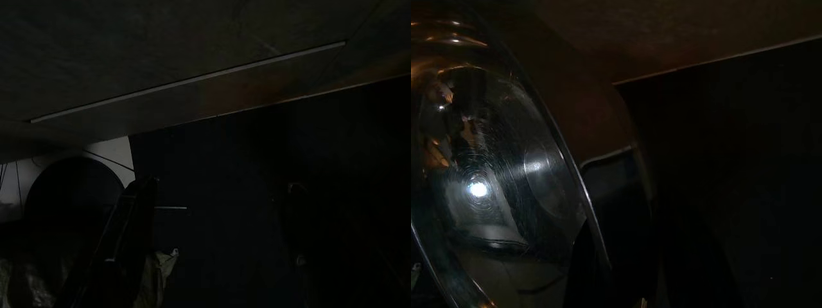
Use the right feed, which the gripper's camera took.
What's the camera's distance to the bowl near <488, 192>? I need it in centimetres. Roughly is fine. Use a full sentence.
The bowl near <488, 192> has a depth from the camera of 17 centimetres.

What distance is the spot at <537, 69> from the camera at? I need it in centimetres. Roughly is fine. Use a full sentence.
From the viewpoint of this photo, the spot at <537, 69> is 7 centimetres away.

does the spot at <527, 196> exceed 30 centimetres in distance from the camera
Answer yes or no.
No.

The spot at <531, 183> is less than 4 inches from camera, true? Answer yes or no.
No.

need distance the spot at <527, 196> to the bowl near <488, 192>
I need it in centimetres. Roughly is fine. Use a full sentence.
In the real scene, the spot at <527, 196> and the bowl near <488, 192> are separated by 3 centimetres, point to point.

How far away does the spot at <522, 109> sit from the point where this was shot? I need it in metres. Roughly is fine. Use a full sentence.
The spot at <522, 109> appears at a camera distance of 0.14 metres.

